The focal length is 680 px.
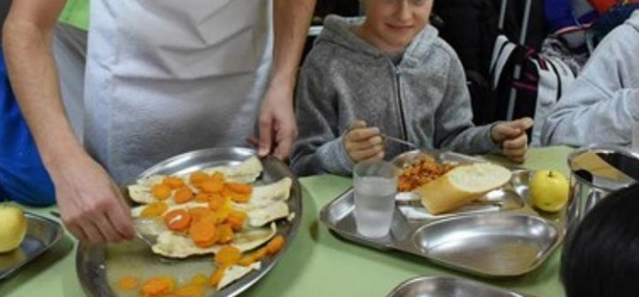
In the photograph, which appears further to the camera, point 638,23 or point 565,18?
point 565,18

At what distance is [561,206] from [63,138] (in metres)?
0.83

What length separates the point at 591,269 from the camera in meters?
0.50

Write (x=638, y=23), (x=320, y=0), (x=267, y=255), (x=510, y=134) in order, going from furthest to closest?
(x=320, y=0)
(x=638, y=23)
(x=510, y=134)
(x=267, y=255)

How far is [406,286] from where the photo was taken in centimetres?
96

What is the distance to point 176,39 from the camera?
1.33 m

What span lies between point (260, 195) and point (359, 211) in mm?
182

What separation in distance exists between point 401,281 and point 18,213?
23.5 inches

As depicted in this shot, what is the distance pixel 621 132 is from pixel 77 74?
4.14 ft

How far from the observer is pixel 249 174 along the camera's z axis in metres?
1.24

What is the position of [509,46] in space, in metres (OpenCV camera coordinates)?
(0.73, -0.39, 2.59)

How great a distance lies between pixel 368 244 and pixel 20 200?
632 millimetres

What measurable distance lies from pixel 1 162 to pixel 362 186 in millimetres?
652

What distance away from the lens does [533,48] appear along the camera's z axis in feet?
9.21

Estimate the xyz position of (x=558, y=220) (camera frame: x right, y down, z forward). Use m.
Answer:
(0.41, 0.12, 1.15)

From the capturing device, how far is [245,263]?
0.98 m

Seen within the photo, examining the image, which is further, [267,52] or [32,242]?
[267,52]

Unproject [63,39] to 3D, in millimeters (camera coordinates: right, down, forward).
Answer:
(-598, -255, 1575)

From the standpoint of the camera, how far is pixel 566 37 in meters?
2.90

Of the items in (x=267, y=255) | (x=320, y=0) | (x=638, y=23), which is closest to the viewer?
(x=267, y=255)

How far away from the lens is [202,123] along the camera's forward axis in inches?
56.9

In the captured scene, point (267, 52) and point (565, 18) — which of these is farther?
point (565, 18)

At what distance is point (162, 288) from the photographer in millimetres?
934
